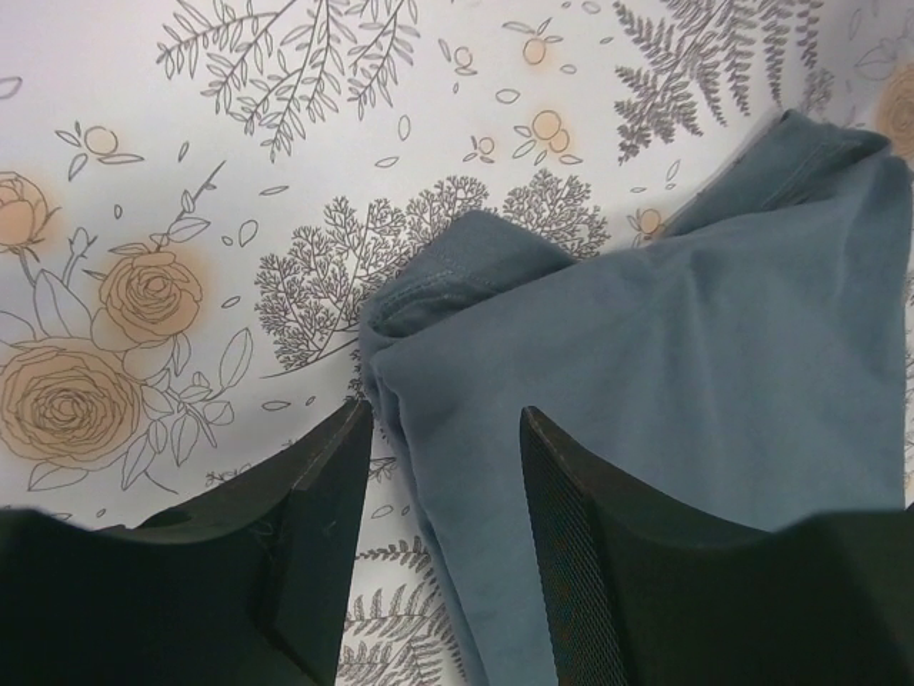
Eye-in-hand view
Camera stays still; the floral-print cloth at (223,167) moves. Right or left to be horizontally centred? Answer: Right
Locate the floral-print cloth at (223,167) first; is the blue cloth at (724,358) on its left or right side in the image? Answer: Right
Up or down: where is the blue cloth at (724,358) in the image relative to the floral-print cloth at (223,167)? Answer: Down
